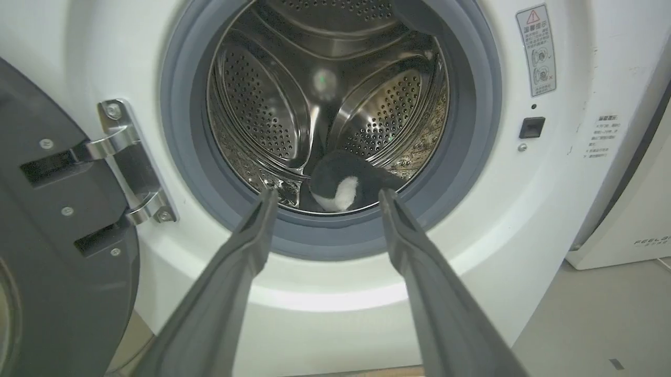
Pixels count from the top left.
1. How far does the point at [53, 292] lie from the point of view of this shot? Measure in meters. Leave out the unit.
0.209
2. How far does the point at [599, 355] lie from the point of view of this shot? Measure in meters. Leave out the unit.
0.472
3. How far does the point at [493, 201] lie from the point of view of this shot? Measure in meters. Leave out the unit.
0.305
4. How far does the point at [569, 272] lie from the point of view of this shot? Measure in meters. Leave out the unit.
0.642
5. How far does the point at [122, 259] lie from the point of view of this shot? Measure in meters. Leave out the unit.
0.246
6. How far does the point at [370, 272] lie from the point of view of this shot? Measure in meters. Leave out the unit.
0.359
